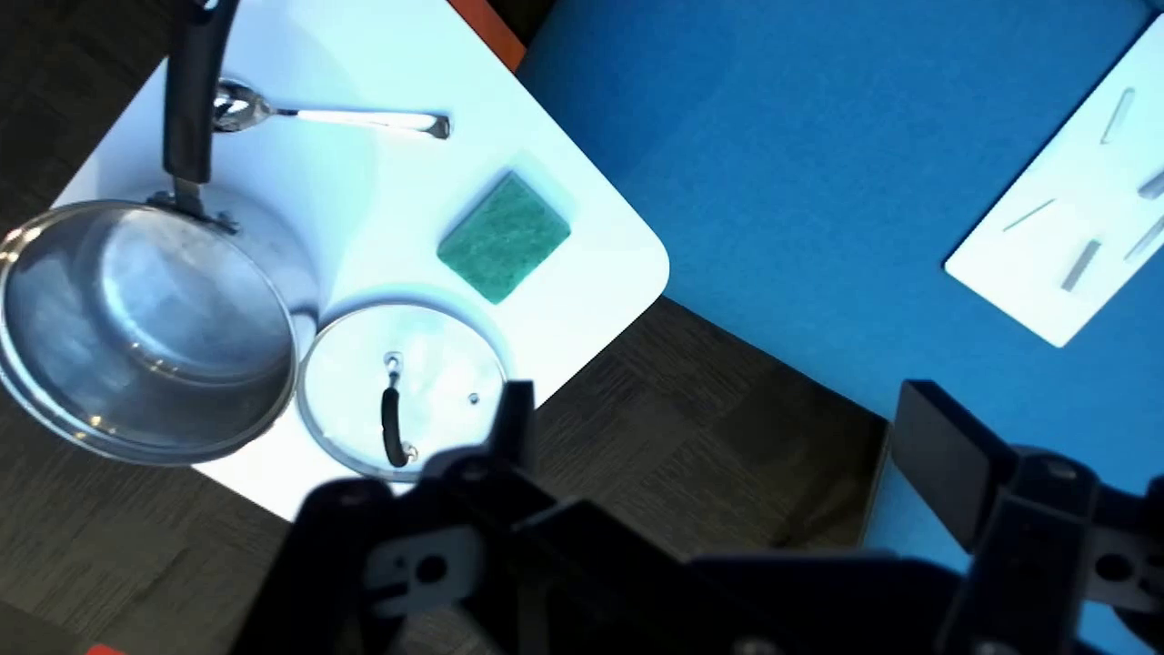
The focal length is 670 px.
Looking at the picture, what's the actual width of the sponge located at (x=511, y=230)? Reply in plain English. -> The width of the sponge located at (x=511, y=230) is 81 mm.
hey which is further back, the lid located at (x=397, y=347) or the spoon located at (x=244, y=107)
Reply in plain English. -> In terms of distance to the camera, between the lid located at (x=397, y=347) and the spoon located at (x=244, y=107) the larger belongs to the lid.
